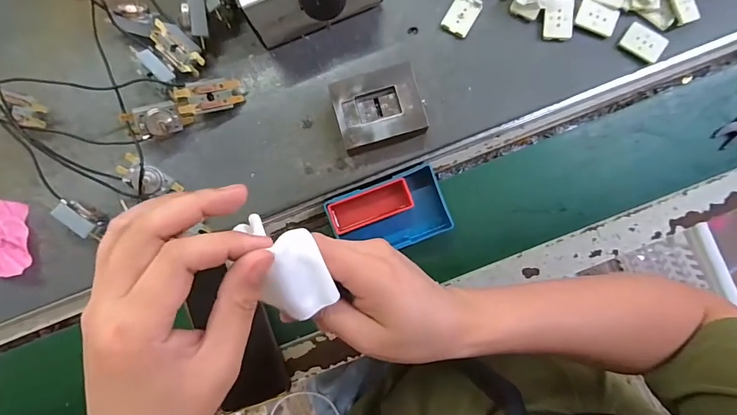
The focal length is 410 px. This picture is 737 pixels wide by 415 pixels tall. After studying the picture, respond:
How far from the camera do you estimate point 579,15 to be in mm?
397

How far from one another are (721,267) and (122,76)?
29.88 inches

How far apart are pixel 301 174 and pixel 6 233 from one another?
285 millimetres

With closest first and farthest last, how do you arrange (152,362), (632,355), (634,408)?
(152,362), (632,355), (634,408)

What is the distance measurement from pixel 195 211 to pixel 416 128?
23.7cm

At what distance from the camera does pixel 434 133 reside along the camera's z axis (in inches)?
15.89

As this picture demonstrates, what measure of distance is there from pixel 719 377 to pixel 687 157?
0.25 m

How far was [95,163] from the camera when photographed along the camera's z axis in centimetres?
42.3

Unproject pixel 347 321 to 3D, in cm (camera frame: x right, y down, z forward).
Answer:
(-1.2, 6.7, 24.2)

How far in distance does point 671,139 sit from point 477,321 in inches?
12.79

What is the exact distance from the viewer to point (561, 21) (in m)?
0.40

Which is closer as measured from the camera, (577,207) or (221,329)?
(221,329)

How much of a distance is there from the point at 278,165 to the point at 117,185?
0.15 metres

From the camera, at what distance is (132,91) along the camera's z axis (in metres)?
0.41

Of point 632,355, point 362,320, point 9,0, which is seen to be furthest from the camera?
point 9,0

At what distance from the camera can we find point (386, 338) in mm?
243

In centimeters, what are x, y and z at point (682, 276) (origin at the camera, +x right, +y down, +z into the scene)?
(48.8, 10.7, 63.9)

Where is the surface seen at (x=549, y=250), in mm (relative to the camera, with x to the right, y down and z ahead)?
(188, 45, 426)

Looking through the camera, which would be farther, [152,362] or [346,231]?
[346,231]

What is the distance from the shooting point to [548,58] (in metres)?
0.40

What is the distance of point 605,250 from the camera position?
1.388 feet

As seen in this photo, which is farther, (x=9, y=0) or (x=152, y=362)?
(x=9, y=0)

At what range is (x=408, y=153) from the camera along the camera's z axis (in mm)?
407
